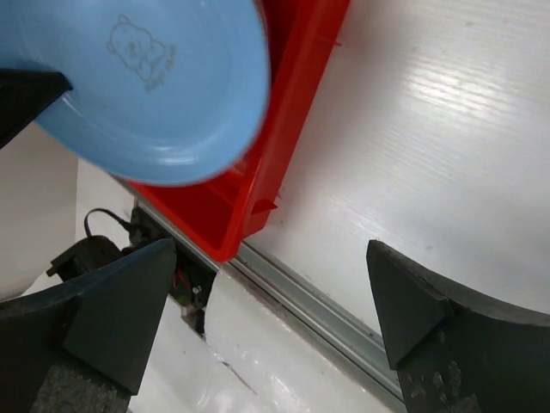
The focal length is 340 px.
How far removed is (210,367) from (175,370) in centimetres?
10.7

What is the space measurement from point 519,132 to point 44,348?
29.2cm

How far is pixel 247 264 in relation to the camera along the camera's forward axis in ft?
1.47

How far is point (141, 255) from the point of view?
0.12 meters

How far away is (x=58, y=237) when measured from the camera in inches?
27.46

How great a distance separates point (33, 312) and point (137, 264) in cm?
4.3

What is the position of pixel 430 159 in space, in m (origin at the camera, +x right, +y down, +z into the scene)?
(0.124, -0.037, 0.280)

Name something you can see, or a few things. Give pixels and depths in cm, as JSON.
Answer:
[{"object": "blue plate", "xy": [147, 95], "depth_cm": 26.2}, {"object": "silver metal rail", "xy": [318, 311], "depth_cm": 38.4}]

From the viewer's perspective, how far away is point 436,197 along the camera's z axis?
28.3 cm

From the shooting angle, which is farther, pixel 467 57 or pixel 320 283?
pixel 320 283

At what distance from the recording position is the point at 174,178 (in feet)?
0.96

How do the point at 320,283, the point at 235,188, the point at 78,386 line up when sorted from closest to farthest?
the point at 78,386 < the point at 320,283 < the point at 235,188

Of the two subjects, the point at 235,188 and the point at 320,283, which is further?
the point at 235,188

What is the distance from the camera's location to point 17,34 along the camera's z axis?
0.24 meters

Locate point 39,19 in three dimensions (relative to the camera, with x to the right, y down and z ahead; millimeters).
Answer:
(-169, -128, 232)

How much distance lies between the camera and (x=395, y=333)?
0.365 ft

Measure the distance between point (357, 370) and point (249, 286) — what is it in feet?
0.53

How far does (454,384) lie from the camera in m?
0.07
